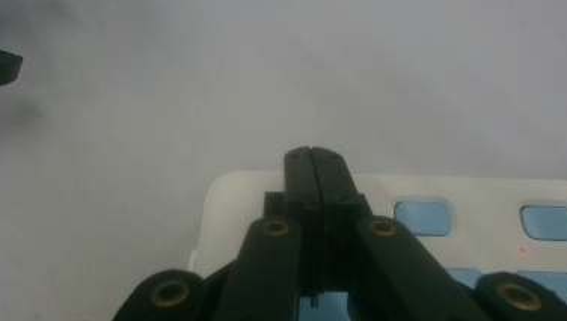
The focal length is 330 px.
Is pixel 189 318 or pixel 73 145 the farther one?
pixel 73 145

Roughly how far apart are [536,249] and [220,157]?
12.5 cm

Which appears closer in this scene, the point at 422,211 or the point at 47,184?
the point at 422,211

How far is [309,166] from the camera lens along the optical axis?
3.78 inches

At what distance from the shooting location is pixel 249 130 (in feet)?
0.523

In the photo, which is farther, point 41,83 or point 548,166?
point 41,83

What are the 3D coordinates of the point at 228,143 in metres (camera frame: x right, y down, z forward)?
(-0.026, -0.008, 0.157)

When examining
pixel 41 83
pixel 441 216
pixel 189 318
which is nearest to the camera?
pixel 189 318

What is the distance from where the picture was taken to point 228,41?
181 millimetres

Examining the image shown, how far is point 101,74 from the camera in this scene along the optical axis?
0.571 ft

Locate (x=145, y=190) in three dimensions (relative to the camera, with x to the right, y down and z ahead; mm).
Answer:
(-62, 14, 148)

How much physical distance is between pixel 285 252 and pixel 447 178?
7.8cm

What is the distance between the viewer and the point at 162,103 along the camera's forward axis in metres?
0.166

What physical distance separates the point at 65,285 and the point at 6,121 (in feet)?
0.306

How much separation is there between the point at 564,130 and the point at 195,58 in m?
0.188

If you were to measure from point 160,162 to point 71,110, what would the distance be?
5.8 centimetres

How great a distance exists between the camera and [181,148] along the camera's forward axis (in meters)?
0.156

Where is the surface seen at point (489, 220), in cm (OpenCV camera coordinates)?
(6.9, 2.0, 11.0)

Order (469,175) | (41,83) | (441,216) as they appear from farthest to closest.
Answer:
(41,83), (469,175), (441,216)

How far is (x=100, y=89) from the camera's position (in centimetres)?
17.0

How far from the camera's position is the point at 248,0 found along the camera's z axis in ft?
0.632

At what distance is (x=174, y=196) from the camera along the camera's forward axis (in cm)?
14.7

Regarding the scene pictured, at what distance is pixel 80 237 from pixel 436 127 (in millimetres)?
169
